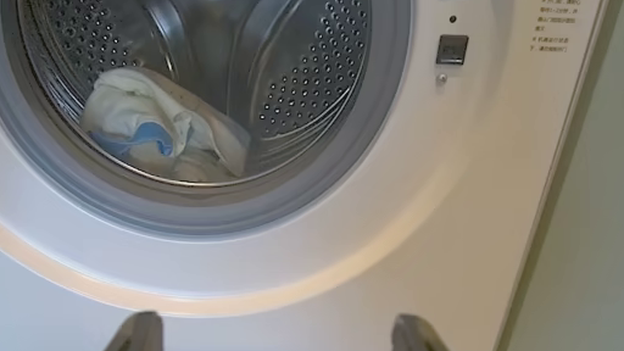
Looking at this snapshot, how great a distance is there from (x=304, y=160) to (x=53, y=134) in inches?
8.35

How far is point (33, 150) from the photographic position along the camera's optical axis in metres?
0.484

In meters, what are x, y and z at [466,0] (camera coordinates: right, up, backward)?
(0.112, 0.127, -0.460)

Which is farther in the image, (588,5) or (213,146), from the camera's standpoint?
(213,146)

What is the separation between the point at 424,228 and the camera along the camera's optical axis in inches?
20.49

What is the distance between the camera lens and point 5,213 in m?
0.505

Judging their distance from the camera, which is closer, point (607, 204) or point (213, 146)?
point (607, 204)

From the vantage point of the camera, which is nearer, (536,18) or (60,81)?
(536,18)

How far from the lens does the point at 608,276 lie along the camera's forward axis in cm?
56.0

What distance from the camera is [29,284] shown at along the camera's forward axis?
0.521m

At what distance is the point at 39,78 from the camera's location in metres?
0.507

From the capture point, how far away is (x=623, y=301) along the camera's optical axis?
574mm

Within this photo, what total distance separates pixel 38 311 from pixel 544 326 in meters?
0.486

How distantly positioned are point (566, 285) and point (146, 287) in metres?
0.393

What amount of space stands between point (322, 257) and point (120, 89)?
0.271 meters

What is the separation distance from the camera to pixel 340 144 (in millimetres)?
501

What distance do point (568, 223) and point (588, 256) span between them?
44 millimetres

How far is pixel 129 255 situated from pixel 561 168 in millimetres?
381

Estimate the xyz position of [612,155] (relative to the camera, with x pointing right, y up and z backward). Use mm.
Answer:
(245, 15, -505)

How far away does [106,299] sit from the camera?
1.760 ft

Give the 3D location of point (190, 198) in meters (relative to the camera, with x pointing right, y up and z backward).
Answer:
(-0.112, -0.022, -0.544)
